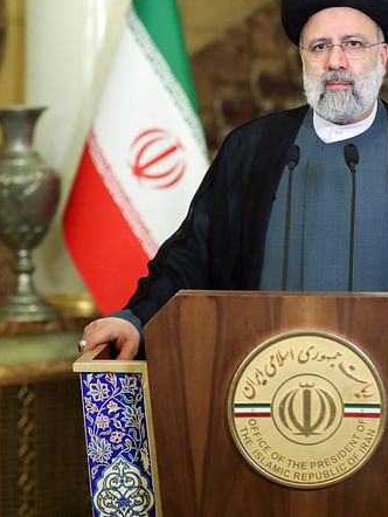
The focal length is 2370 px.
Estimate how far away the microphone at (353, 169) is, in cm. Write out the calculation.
Opposite edges: (349, 143), (353, 290)
Physical size across the line of sight: about 31.9 cm
Size in the image = sqrt((353 - 349)^2 + (290 - 143)^2) = 147 px
Depth = focal length * physical size / size in the image = 2370 * 31.9 / 147 = 514.3 cm
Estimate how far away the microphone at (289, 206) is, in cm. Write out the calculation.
Opposite edges: (294, 144), (281, 290)
Physical size across the line of sight: about 32.4 cm
Size in the image = sqrt((294 - 281)^2 + (290 - 144)^2) = 147 px
Depth = focal length * physical size / size in the image = 2370 * 32.4 / 147 = 522.4 cm
